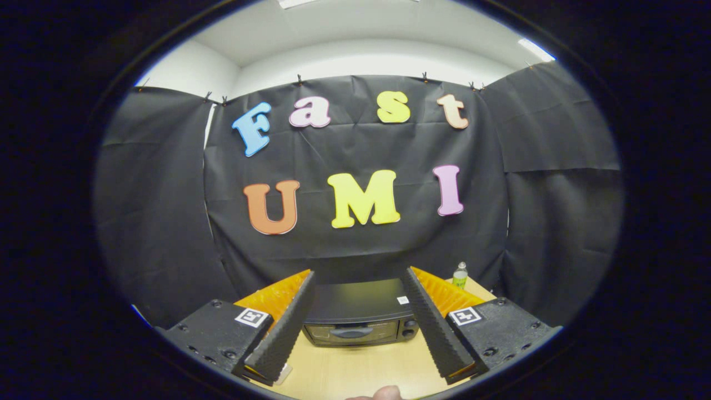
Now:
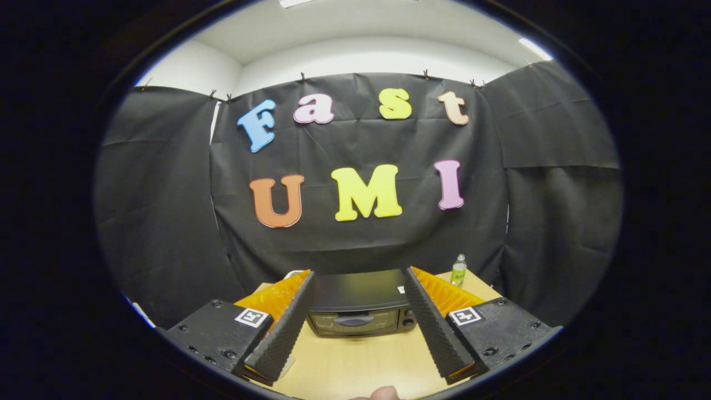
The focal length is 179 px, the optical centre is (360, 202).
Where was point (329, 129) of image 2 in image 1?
[325, 133]
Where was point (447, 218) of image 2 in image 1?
[447, 224]
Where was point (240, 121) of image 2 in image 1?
[235, 124]
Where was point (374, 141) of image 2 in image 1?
[371, 146]
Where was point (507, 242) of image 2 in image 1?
[508, 247]
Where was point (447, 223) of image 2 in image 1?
[447, 229]
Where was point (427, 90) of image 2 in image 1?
[426, 93]
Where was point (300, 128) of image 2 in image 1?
[295, 132]
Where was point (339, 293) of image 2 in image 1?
[336, 303]
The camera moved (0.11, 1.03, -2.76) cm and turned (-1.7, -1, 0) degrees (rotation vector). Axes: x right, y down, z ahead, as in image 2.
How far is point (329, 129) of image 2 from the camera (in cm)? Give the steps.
Same point in image 1: (325, 133)
Lens distortion: too large to triangulate
Depth ≈ 88.6 cm
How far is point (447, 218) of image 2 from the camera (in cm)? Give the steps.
Same point in image 1: (447, 224)
Lens distortion: too large to triangulate
Depth ≈ 90.6 cm
